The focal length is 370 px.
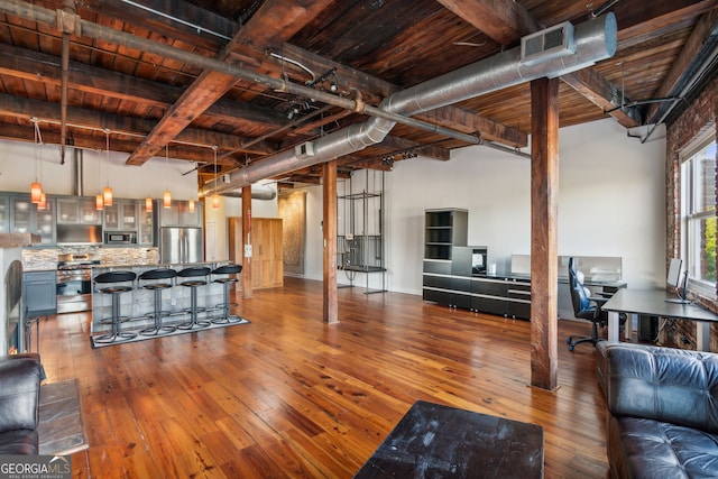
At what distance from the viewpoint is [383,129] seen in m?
4.24

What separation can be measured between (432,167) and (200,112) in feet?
18.3

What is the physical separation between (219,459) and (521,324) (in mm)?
5160

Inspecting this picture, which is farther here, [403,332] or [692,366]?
[403,332]

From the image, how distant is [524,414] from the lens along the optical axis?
3.01 metres

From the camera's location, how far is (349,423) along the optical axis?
9.41 feet

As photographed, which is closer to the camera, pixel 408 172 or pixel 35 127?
pixel 35 127

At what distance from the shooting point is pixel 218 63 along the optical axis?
2715 mm

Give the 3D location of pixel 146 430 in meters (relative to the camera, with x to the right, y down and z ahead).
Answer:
(-1.62, 1.45, 2.78)

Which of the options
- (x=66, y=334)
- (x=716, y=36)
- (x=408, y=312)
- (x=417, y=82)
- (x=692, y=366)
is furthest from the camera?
(x=408, y=312)

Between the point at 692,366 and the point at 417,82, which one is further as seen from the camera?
the point at 417,82

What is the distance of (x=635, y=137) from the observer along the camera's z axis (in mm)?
5648

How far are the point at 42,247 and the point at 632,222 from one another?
34.3ft

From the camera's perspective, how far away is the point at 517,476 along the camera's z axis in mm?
1527

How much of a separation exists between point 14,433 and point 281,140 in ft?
19.4

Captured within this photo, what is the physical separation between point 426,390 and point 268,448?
1.55 meters

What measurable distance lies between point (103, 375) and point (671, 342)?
6921mm

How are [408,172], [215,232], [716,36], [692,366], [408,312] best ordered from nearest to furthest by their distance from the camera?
[692,366] → [716,36] → [408,312] → [408,172] → [215,232]

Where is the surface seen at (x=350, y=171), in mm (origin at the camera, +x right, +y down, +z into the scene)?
(-240, -1949, 10398)

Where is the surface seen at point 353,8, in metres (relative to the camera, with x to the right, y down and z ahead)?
(-0.04, -1.80, 2.84)

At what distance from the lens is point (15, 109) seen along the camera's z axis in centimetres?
459

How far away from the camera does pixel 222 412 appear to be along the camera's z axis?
120 inches

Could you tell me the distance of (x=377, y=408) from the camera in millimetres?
3113
